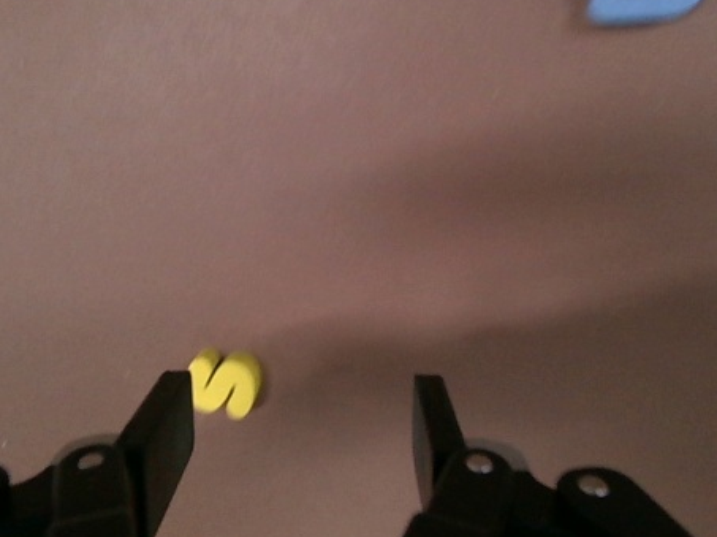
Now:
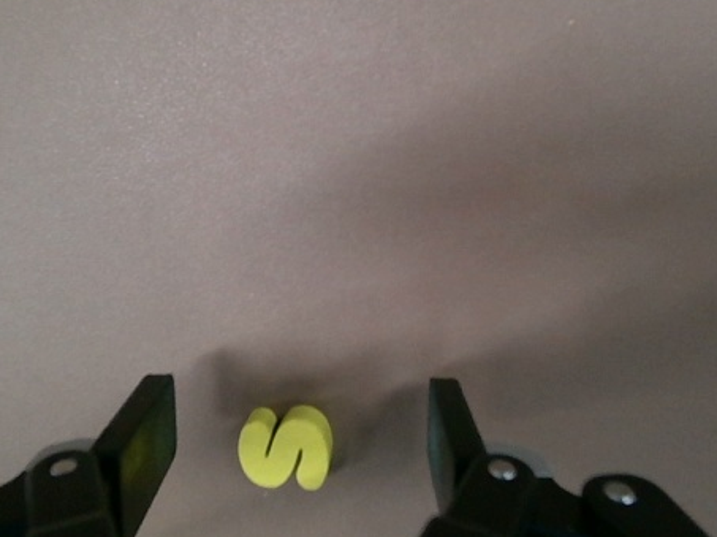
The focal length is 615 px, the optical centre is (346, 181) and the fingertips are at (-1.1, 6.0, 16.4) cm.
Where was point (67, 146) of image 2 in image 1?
[83, 116]
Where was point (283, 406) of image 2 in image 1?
[226, 348]
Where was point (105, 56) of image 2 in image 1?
[125, 50]
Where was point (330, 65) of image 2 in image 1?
[305, 91]
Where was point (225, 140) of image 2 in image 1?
[212, 137]
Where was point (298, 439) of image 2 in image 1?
[233, 377]
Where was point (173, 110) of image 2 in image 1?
[173, 104]
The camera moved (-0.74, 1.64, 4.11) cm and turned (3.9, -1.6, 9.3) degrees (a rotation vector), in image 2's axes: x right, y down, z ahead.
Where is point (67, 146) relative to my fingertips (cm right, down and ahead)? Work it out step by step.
In image 1: (83, 116)
Lens distortion: small
With the camera's turn undone = (83, 116) rotated by (-3.9, 1.6, -9.3) degrees = (100, 200)
Parallax in y = 200 - 146 = 54 px
Pixels from centre = 200 - 181 = 19 px
Depth = (focal length * move down - pixels from centre * move ahead) / parallax = (615 * 1.64 - 19 * 4.11) / 54 = (1008.6 - 78.09) / 54 = 930.51 / 54 = 17.2 cm
Right of the camera = (x - centre x) * depth / focal length = (67 - 346) * 17.2 / 615 = -7.8 cm
Down from the camera = (y - centre y) * depth / focal length = (146 - 181) * 17.2 / 615 = -1.0 cm
From the fingertips = (right, down, depth) - fingertips = (-7.8, -1.0, 17.2) - (-1.1, 6.0, 16.4) = (-6.7, -7.0, 0.8) cm
Between the fingers? no
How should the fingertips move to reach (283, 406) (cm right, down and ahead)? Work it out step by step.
In image 1: (226, 348)
Lens distortion: small
With the camera's turn undone = (226, 348) rotated by (-3.9, 1.6, -9.3) degrees = (274, 409)
Parallax in x = 274 - 283 = -9 px, too small to triangulate
Depth ≈ 16.9 cm
Right of the camera = (x - centre x) * depth / focal length = (283 - 346) * 16.9 / 615 = -1.7 cm
Down from the camera = (y - centre y) * depth / focal length = (406 - 181) * 16.9 / 615 = 6.2 cm
From the fingertips = (right, down, depth) - fingertips = (-1.7, 6.2, 16.9) - (-1.1, 6.0, 16.4) = (-0.6, 0.2, 0.5) cm
Between the fingers? yes
